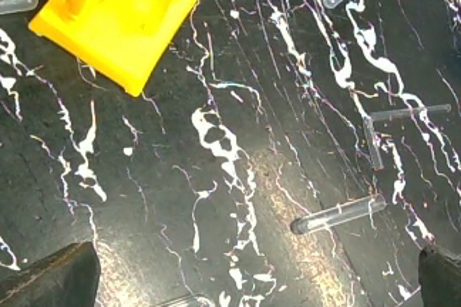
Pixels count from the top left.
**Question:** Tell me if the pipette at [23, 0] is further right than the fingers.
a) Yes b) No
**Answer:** b) No

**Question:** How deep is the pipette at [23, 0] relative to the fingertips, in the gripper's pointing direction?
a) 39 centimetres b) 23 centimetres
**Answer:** b) 23 centimetres

